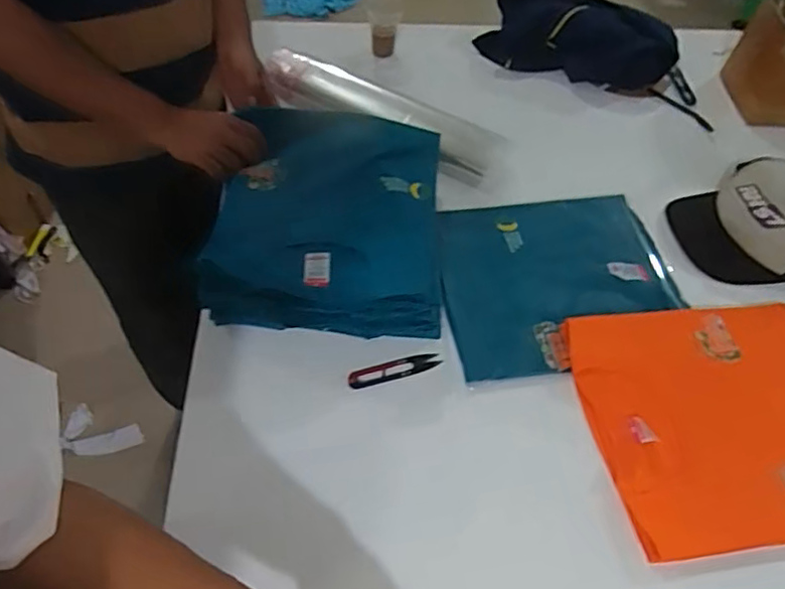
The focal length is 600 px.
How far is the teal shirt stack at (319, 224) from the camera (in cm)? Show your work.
Edge pixels: (196, 259), (438, 259)
Actual size ≈ 32.3 cm
Size in the image = 438 − 196 = 242 px
Distance = focal length × actual size / size in the image = 600 × 32.3 / 242 = 80.1 cm
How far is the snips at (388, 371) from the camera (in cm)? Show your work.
Edge pixels: (347, 382), (440, 358)
Actual size ≈ 11.9 cm
Size in the image = √((440 − 347)² + (382 − 358)²) = 96 px
Distance = focal length × actual size / size in the image = 600 × 11.9 / 96 = 74.4 cm
